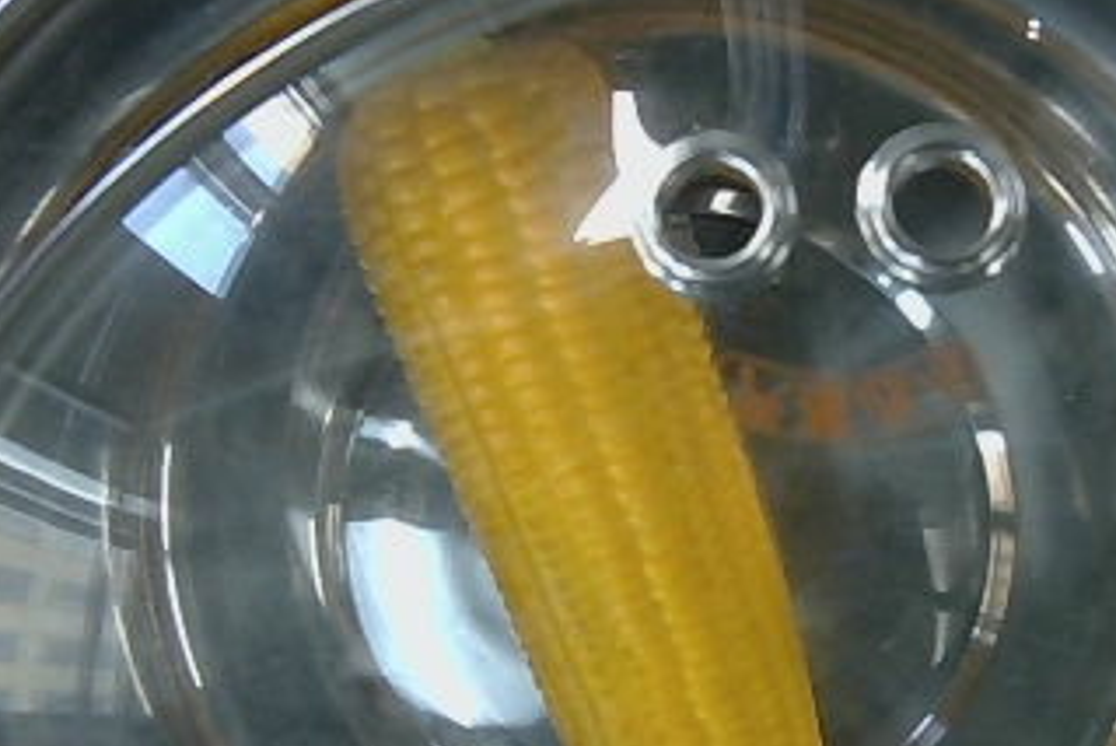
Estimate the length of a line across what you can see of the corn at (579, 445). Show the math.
True span ≈ 4.5 cm
Opposite edges: (459, 494), (722, 389)
Span in pixels = √((722 - 459)² + (494 - 389)²) = 283 px
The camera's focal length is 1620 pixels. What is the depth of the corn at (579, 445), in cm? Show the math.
Depth = focal length · true span / span in pixels = 1620 · 4.5 / 283 = 25.8 cm
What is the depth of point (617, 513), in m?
0.249
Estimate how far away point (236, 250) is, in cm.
20.2
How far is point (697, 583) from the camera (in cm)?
25.4
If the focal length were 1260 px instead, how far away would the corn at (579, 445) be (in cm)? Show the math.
Depth = focal length · true span / span in pixels = 1260 · 4.5 / 283 = 20.0 cm
